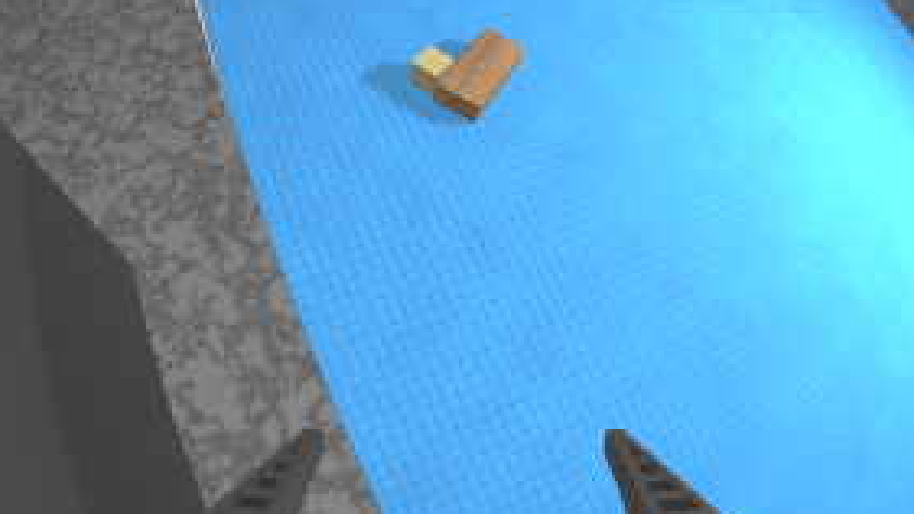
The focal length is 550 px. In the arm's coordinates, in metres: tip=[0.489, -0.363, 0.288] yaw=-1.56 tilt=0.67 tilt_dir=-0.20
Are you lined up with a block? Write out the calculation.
Block: at (430, 69)
Spot straight below the gripper: (410, 463)
Error right in the picture ≈ 0.004 m
Error up in the picture ≈ 0.337 m
Picture right, in the arm's axes = (cos(yaw), sin(yaw)) = (cos(-1.56), sin(-1.56)) = (0.011, -1.000)
Picture up, in the arm's axes = (-sin(yaw), cos(yaw)) = (1.000, 0.011)
Move = error right × picture right + error up × picture up = 0.004 × (0.011, -1.000) + 0.337 × (1.000, 0.011) = (0.337, 0.000) m
Target = tip + move = (0.489, -0.363) + (0.337, 0.000) = (0.826, -0.363) m
Distance to move = √(0.337² + 0.000²) = 0.337 m
Lined up (within 0.02 m)? 0.337 ≥ 0.02, so no
